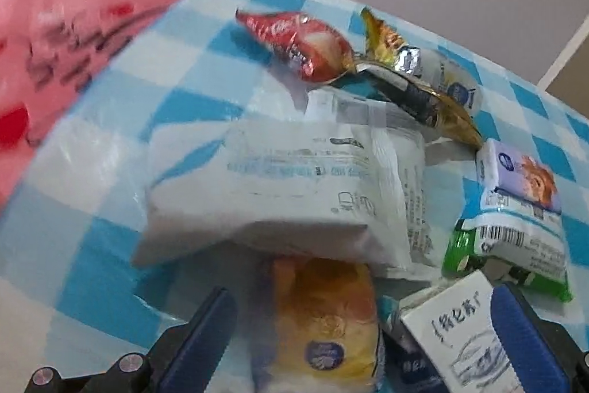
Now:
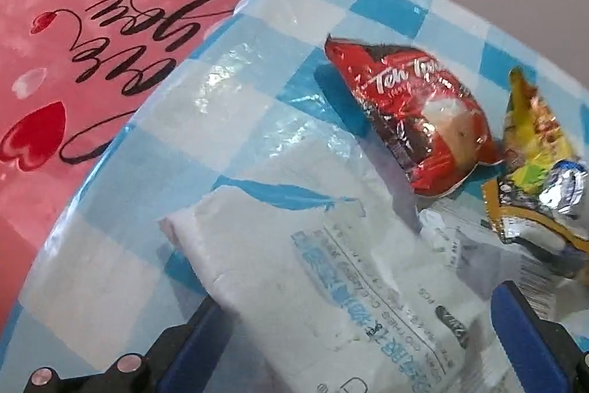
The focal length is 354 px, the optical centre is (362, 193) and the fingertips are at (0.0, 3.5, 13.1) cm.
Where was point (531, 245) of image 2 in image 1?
[381, 83]
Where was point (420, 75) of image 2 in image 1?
[299, 22]
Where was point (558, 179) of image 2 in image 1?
[400, 57]
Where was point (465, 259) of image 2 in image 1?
[342, 109]
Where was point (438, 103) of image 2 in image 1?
[312, 35]
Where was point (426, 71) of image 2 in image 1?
[303, 21]
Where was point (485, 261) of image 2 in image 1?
[357, 109]
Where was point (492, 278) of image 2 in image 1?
[364, 117]
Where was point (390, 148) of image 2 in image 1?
[284, 63]
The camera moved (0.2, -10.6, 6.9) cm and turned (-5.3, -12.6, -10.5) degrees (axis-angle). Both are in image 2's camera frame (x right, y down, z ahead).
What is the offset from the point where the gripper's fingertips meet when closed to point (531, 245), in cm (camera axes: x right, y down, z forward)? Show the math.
In image 1: (381, 83)
Lens distortion: noticeable, but triangulation still works here
Without the rotation = (381, 83) rotated by (5.3, 12.6, 10.5) degrees = (488, 53)
Shift in y = 53 - 245 = -192 px
Pixels from centre = 53 - 193 = -140 px
Depth = (focal length * move down - pixels from centre * move ahead) / shift = (354 * (-10.6) - (-140) * 6.9) / (-192) = (-3752.4 - (-966)) / (-192) = -2786.4 / (-192) = 14.5 cm
Right of the camera: about 7.6 cm
Down from the camera: about 2.4 cm
Offset = (right, down, depth) - fingertips = (7.6, 2.4, 14.5) - (0.0, 3.5, 13.1) = (7.6, -1.1, 1.4) cm
Would the fingertips close on that exact spot? no
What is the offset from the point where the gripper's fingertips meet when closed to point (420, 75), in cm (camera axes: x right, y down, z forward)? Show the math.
In image 1: (299, 22)
Lens distortion: too large to triangulate
Estimated depth: about 19.6 cm
Right of the camera: about 3.4 cm
Down from the camera: about -6.9 cm
Offset = (right, down, depth) - fingertips = (3.4, -6.9, 19.6) - (0.0, 3.5, 13.1) = (3.4, -10.4, 6.5) cm
Would the fingertips close on that exact spot? no
